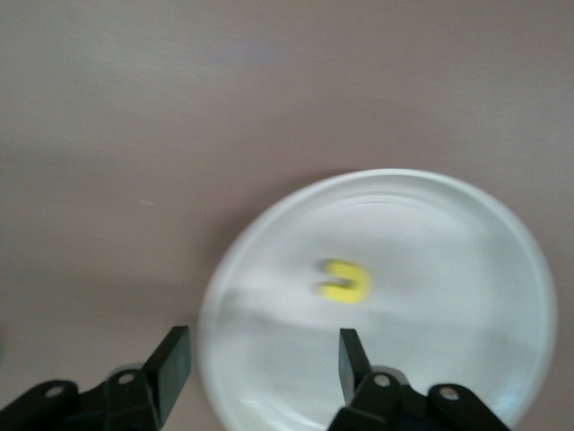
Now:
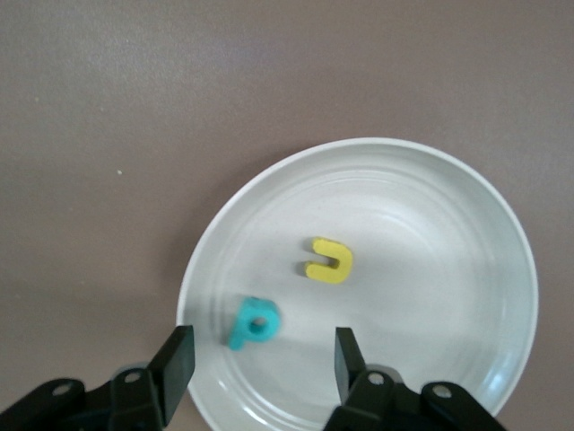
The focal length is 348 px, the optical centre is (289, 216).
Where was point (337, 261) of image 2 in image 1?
[352, 281]
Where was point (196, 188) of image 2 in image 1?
[217, 215]
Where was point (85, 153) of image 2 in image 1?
[114, 187]
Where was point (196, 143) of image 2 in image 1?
[216, 173]
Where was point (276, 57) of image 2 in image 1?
[290, 88]
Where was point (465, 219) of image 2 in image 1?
[477, 239]
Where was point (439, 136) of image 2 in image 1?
[452, 157]
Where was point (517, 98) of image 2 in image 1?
[533, 116]
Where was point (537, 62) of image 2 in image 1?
[556, 78]
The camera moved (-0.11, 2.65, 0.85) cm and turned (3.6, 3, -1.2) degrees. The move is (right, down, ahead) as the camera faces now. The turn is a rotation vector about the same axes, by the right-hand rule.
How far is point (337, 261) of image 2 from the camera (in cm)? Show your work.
In image 1: (352, 281)
Lens distortion: small
Corrected for the turn = (352, 281) rotated by (-3.6, -3, 1.2) degrees = (332, 304)
Parallax in y = 304 - 261 = 43 px
Pixels from centre = 304 - 216 = 88 px
Depth = (focal length * move down - pixels from centre * move ahead) / parallax = (348 * 2.65 - 88 * 0.85) / 43 = (922.2 - 74.8) / 43 = 847.4 / 43 = 19.7 cm
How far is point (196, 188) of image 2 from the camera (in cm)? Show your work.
In image 1: (217, 215)
Lens distortion: small
Corrected for the turn = (217, 215) rotated by (-3.6, -3, 1.2) degrees = (197, 235)
Parallax in y = 235 - 188 = 47 px
Pixels from centre = 235 - 216 = 19 px
Depth = (focal length * move down - pixels from centre * move ahead) / parallax = (348 * 2.65 - 19 * 0.85) / 47 = (922.2 - 16.15) / 47 = 906.05 / 47 = 19.3 cm
